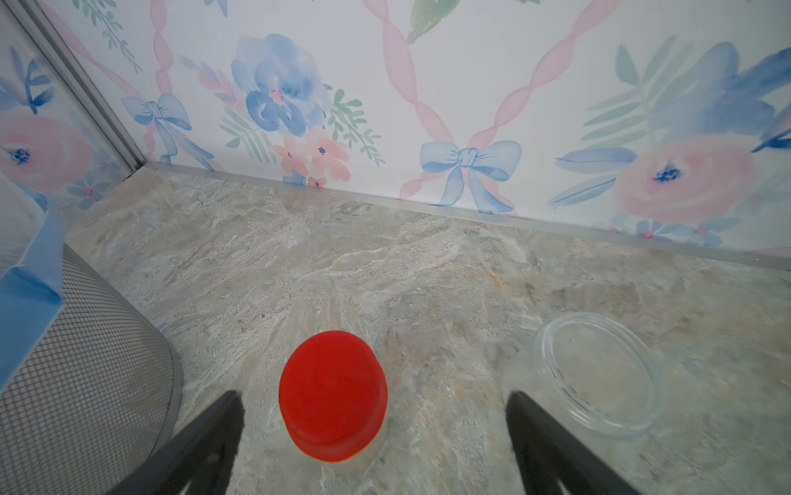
The red lid — how wide is it in reality (inches)?
Answer: 2.5in
